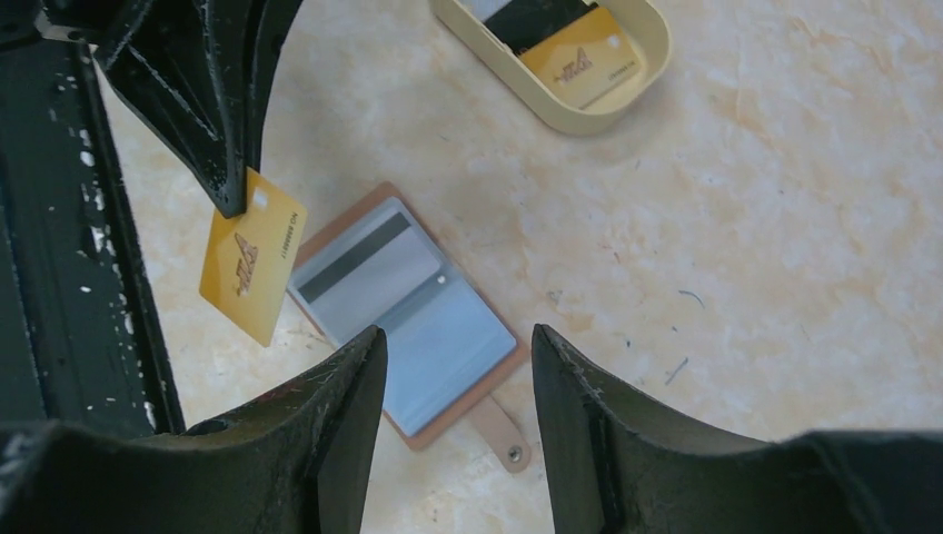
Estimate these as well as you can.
Would it be a mistake to say the yellow card at (254,238) is farther from the camera than the yellow-orange VIP card at (584,60)?
Yes

In a depth map coloured red for near and blue for far, would the yellow card at (254,238) be bluer than the yellow-orange VIP card at (584,60)?
No

To place a cup beside the yellow-orange VIP card at (584,60) on the side away from the yellow card at (254,238), should it go left or right of the yellow-orange VIP card at (584,60) in the image?
Right

